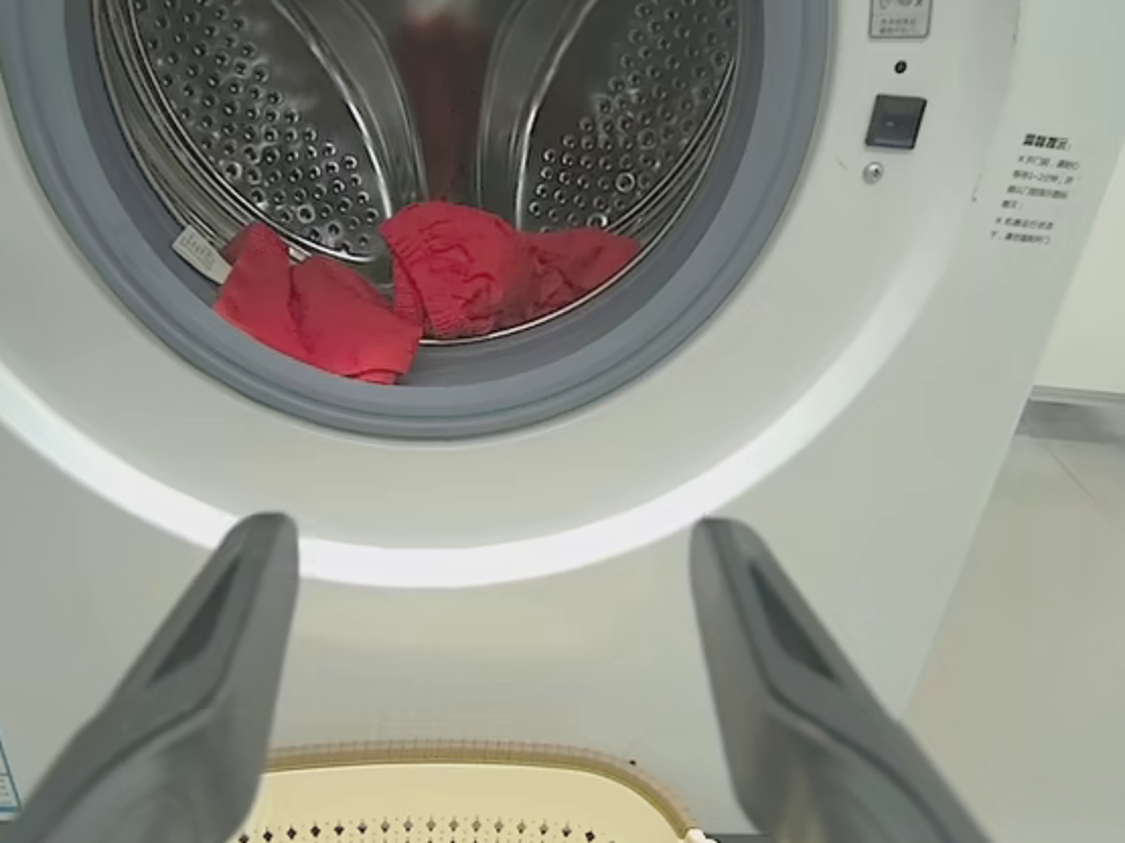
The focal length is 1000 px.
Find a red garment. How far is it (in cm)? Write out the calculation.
Location: (309, 307)
Edge pixels: (231, 268), (410, 357)
Size in pixels = √((410 − 231)² + (357 − 268)²) = 200 px
Actual size ≈ 9.4 cm
Distance from the camera = focal length × actual size / size in pixels = 1000 × 9.4 / 200 = 47.0 cm
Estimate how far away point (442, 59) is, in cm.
71.0
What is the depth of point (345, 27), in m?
0.70
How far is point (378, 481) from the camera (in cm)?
46.7
